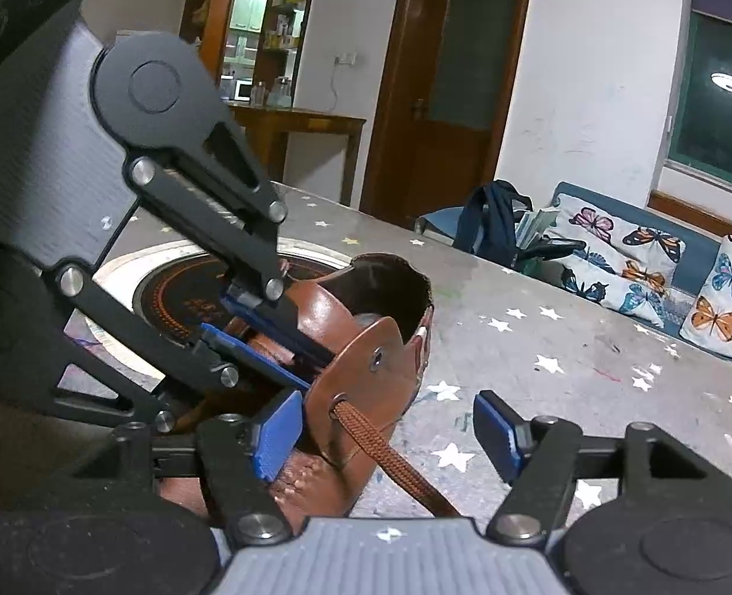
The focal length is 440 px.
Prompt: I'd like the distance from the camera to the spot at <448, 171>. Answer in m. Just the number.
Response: 2.51

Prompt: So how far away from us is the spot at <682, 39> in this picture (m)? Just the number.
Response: 1.41

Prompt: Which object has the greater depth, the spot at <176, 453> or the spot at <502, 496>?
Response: spot at <502, 496>

